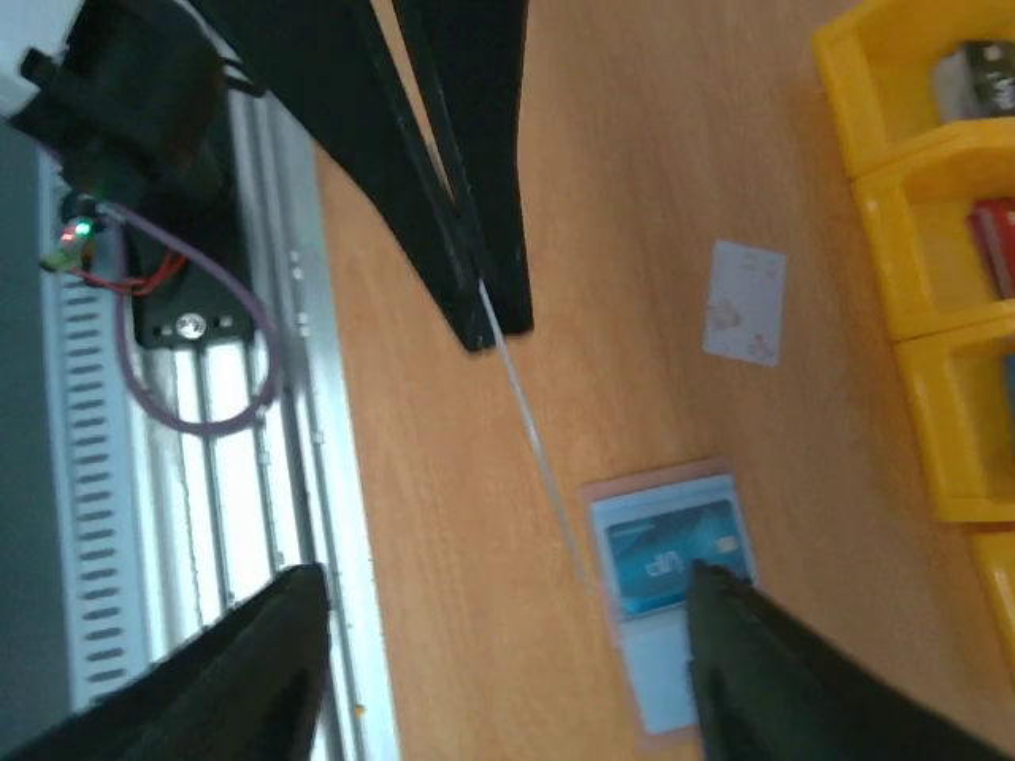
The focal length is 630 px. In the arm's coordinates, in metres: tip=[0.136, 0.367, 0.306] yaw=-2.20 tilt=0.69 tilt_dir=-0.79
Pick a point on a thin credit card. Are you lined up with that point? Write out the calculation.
Thin credit card: pixel (657, 547)
Where the gripper would land, going straight down: (443, 541)
Gap right in the picture ≈ 0.133 m
Gap up in the picture ≈ -0.002 m
Picture right, in the arm's axes = (cos(yaw), sin(yaw)) = (cos(-2.20), sin(-2.20)) = (-0.589, -0.808)
Picture up, in the arm's axes = (-sin(yaw), cos(yaw)) = (0.808, -0.589)
Move = gap right * picture right + gap up * picture up = 0.133 * (-0.589, -0.808) + (-0.002) * (0.808, -0.589) = (-0.080, -0.106) m
Target = tip + move = (0.136, 0.367) + (-0.080, -0.106) = (0.056, 0.261) m
Distance to move = sqrt((-0.080)^2 + (-0.106)^2) = 0.133 m
Lined up (within 0.02 m)? 0.133 >= 0.02, so no
